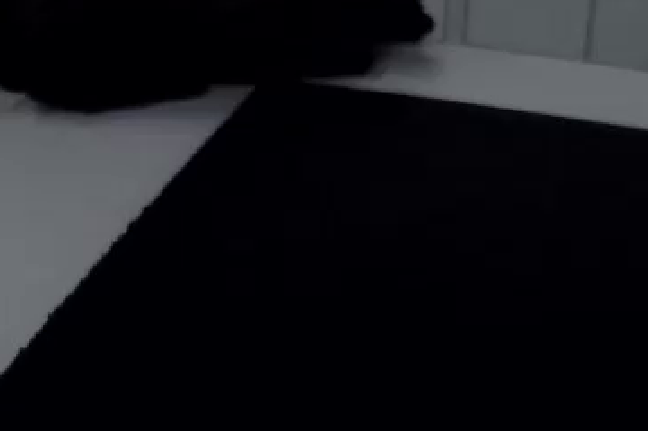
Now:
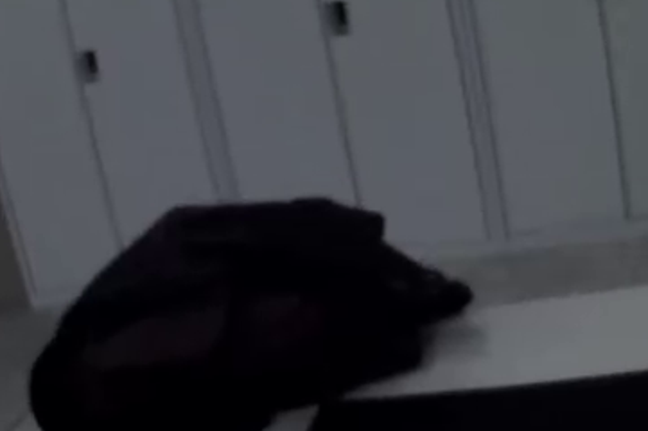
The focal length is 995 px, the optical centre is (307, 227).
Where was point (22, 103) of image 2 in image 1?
out of view
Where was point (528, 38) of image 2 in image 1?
out of view
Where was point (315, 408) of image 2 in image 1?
[251, 88]
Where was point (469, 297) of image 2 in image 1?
[430, 25]
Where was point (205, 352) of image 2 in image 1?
out of view
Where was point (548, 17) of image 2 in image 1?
out of view
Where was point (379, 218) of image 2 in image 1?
out of view
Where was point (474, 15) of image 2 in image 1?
out of view
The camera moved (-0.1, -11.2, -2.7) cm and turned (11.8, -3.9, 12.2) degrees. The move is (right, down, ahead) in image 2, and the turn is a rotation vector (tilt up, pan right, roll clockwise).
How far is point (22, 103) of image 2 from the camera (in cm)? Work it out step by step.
In image 1: out of view, so can't triangulate
Depth ≈ 373.3 cm
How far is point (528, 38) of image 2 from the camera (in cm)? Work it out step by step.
In image 1: out of view, so can't triangulate
Depth ≈ 331.3 cm
